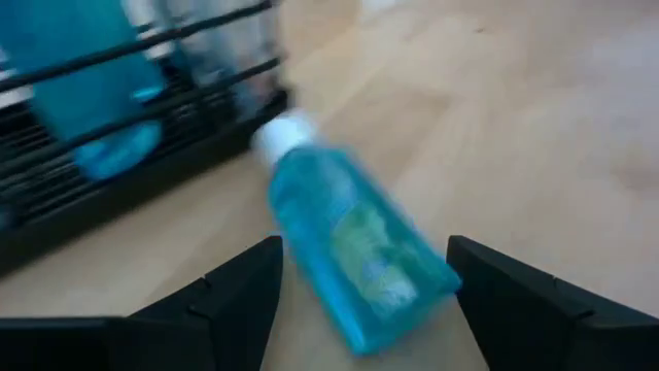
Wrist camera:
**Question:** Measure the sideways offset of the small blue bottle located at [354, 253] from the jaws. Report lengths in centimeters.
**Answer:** 0.4 centimetres to the left.

